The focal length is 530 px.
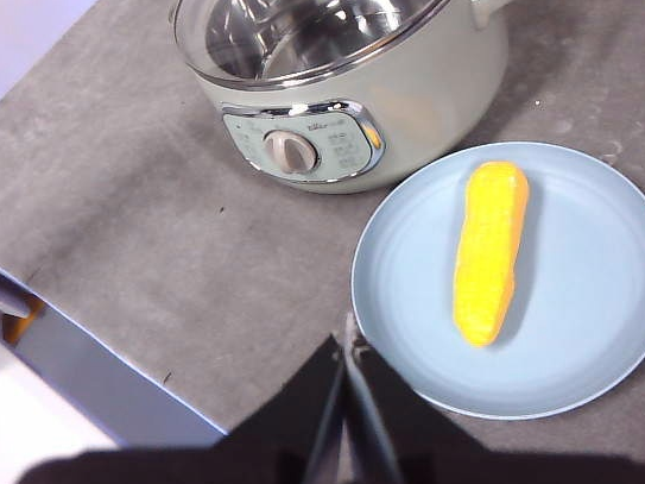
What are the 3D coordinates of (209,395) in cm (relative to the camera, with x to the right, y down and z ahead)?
(-8.3, 11.4, 40.2)

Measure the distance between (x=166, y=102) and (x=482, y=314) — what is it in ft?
1.500

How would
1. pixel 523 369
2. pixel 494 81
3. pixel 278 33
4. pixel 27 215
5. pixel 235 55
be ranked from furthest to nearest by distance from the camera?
pixel 27 215, pixel 278 33, pixel 235 55, pixel 494 81, pixel 523 369

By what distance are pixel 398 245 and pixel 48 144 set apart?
488mm

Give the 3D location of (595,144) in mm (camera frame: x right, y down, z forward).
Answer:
(202, -72, 388)

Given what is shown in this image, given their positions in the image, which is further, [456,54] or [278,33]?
[278,33]

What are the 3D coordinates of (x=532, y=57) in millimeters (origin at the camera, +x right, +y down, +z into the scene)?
(180, -158, 453)

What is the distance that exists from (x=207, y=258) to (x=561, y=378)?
0.299 meters

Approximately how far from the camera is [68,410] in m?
0.441

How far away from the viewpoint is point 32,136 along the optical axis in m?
0.692

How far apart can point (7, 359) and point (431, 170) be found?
1.349 ft

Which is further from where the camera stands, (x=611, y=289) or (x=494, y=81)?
(x=494, y=81)

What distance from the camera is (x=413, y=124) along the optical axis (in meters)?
0.372

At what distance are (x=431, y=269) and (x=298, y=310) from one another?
0.107 metres

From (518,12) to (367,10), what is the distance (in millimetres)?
139

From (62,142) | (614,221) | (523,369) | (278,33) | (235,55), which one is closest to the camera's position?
(523,369)

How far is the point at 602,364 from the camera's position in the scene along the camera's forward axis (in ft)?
1.002

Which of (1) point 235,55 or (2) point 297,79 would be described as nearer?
(2) point 297,79

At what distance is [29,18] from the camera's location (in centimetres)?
133.9

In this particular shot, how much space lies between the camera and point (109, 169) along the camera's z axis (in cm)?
59.6

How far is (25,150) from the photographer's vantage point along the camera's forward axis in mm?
678

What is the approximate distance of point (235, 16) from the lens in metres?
0.466

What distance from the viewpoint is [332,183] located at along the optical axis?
1.331 feet
